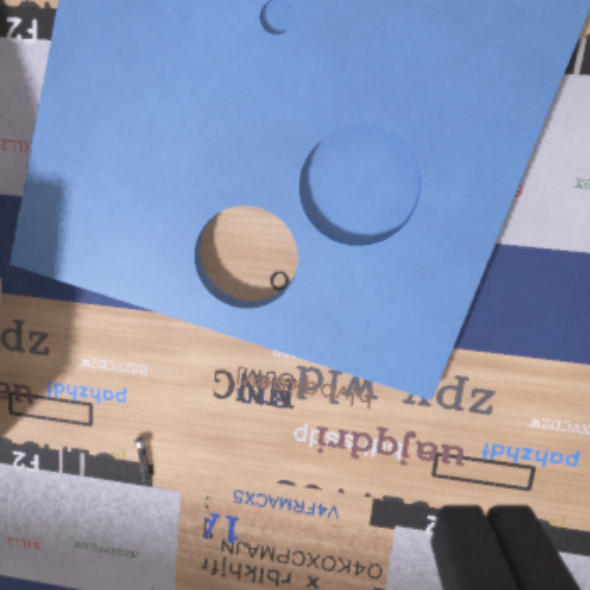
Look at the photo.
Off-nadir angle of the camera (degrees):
15
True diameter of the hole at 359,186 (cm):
4.6
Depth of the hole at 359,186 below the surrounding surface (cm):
0.7
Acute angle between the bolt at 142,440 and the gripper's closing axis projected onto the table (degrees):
84
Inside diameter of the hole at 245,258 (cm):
4.3
